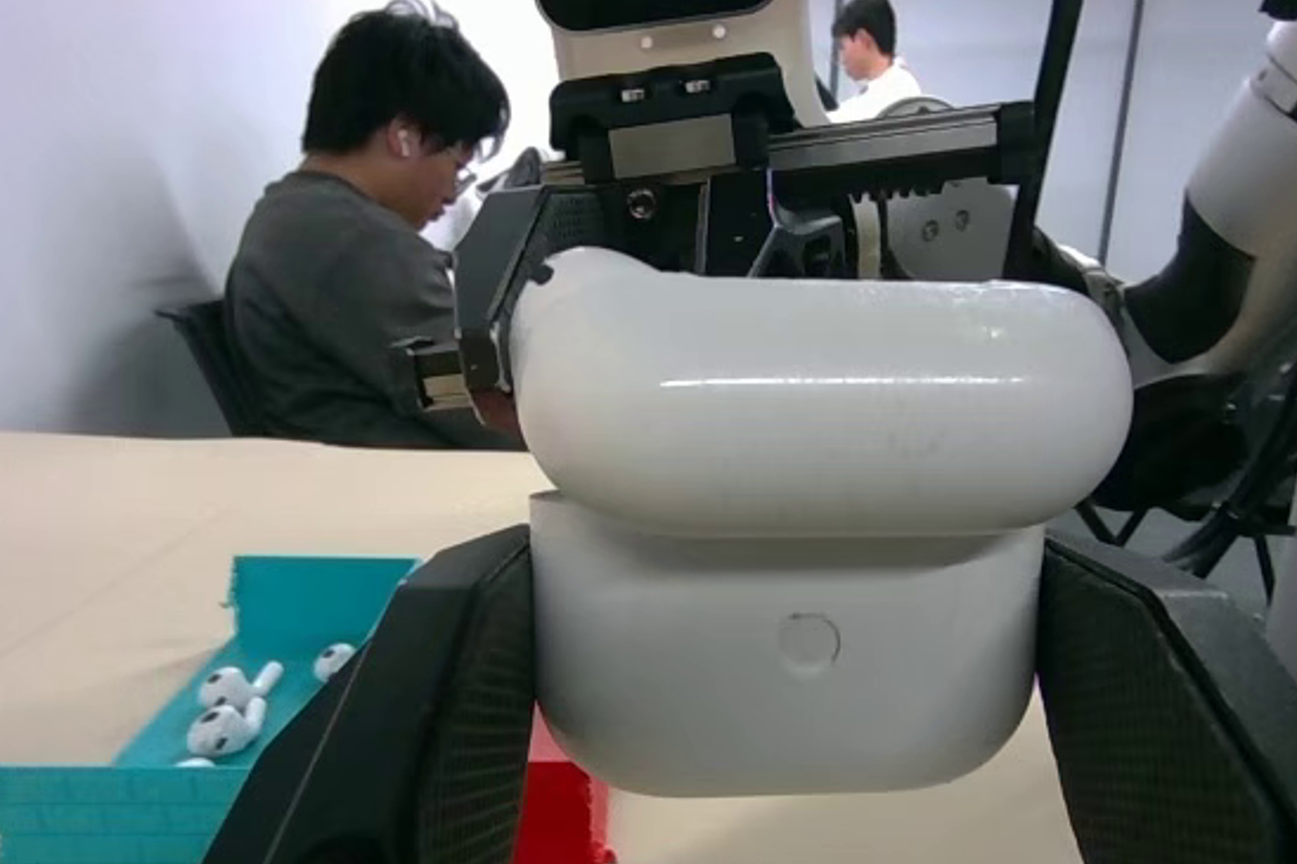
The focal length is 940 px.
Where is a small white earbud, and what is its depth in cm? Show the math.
Pixel: (226, 732)
Edges: (188, 739), (264, 721)
Apparent size = √((264 − 188)² + (739 − 721)²) = 78 px
Actual size ≈ 2.5 cm
Depth = focal length × actual size / apparent size = 940 × 2.5 / 78 = 30.1 cm
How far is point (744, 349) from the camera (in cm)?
7.7
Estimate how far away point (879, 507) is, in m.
0.080
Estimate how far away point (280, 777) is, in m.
0.064
